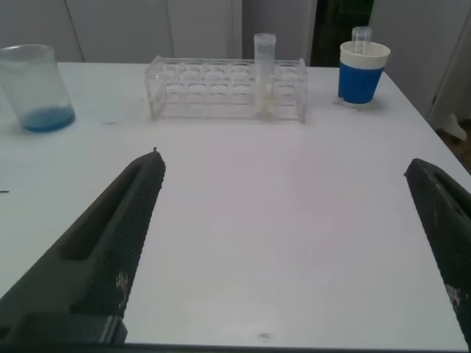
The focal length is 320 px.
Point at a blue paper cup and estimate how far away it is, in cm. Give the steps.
Location: (362, 65)
Edge pixels: (339, 72), (380, 74)
Size in pixels = √((380 - 339)² + (74 - 72)²) = 41 px
Real size ≈ 6.4 cm
Distance = focal length × real size / size in pixels = 320 × 6.4 / 41 = 50.0 cm
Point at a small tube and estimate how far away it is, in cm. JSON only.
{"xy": [362, 32], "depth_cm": 51.9}
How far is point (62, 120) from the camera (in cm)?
46.7
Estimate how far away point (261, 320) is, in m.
0.253
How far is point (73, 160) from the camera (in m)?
0.411
